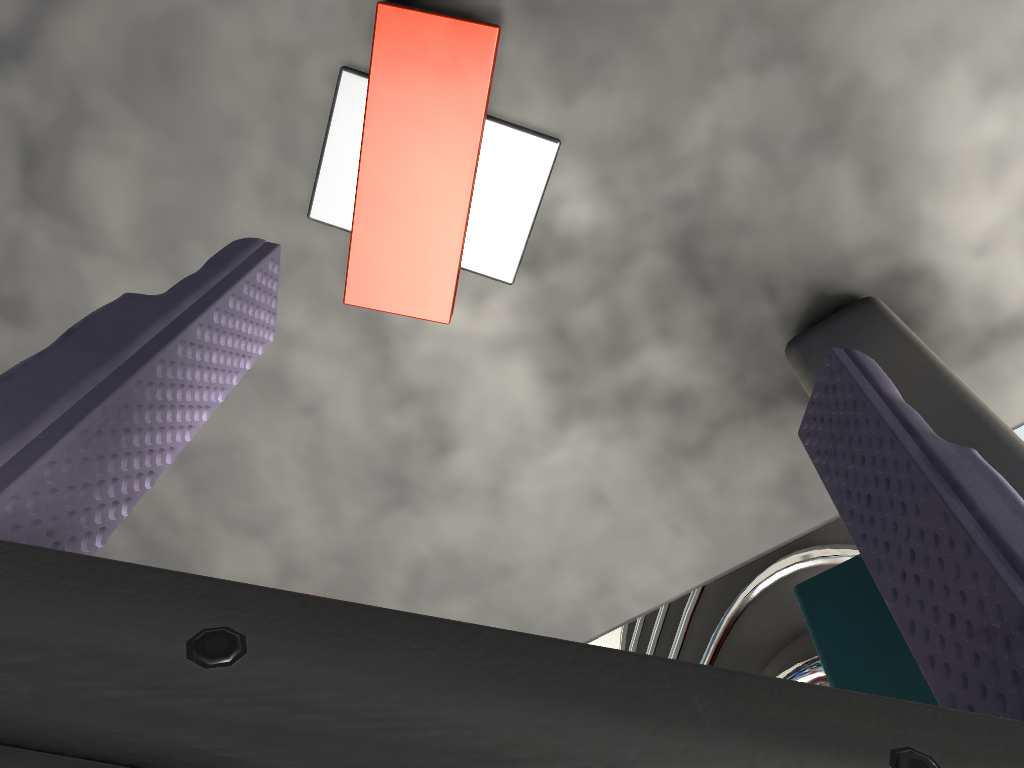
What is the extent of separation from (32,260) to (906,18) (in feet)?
1.33

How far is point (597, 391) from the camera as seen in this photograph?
0.43 meters

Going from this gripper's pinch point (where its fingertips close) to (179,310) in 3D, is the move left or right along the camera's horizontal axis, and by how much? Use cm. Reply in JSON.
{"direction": "left", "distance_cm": 6.8}

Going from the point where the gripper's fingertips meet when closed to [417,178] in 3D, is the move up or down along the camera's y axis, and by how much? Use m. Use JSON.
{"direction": "up", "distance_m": 0.078}

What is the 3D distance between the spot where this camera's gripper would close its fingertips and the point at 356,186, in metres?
0.20

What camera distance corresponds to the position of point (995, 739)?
0.253 ft

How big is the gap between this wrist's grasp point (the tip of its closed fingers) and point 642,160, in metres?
0.20

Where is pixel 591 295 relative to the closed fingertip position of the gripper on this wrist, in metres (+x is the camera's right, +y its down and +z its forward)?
(0.029, -0.032, 0.203)

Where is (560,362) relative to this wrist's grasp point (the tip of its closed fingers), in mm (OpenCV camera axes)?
(15, 0, 218)

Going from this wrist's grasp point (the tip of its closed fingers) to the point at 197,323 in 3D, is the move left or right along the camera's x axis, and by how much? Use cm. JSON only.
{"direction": "left", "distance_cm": 6.4}

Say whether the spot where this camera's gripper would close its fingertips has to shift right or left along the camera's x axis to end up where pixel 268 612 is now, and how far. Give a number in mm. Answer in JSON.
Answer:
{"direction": "left", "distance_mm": 29}

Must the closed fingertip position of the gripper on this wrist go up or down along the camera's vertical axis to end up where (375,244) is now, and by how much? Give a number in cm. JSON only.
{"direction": "up", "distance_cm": 5.2}

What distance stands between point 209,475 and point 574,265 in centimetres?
22.5

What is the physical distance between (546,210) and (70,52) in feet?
0.72

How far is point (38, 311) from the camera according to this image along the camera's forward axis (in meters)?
0.43

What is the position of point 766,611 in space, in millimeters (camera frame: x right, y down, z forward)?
(219, 196, 752)

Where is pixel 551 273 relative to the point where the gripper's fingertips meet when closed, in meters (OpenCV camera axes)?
(0.010, -0.042, 0.200)

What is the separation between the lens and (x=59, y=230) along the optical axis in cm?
41.3

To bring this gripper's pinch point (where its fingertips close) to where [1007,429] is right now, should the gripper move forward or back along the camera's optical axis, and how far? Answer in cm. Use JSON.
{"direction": "forward", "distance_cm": 7.4}

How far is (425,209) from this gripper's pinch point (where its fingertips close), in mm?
190
